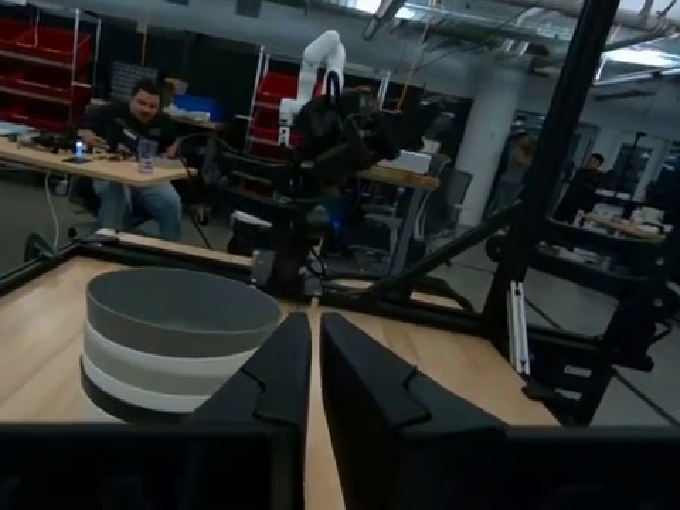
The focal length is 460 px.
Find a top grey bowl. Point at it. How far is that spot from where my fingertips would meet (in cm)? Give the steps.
Where the fingertips would meet: at (323, 339), depth ≈ 11.0 cm
Top grey bowl: at (172, 312), depth ≈ 43.4 cm
Forward = object depth − fingertip depth = 43.4 − 11.0 = 32.4 cm
Right of the fingertips ≈ -11.3 cm
Down from the fingertips ≈ 3.1 cm
Total distance = √(forward² + right² + down²) = √(32.4² + (-11.3)² + 3.1²) = 34.5 cm
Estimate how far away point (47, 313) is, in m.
0.570
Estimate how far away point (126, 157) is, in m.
2.439
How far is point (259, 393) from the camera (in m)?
0.067
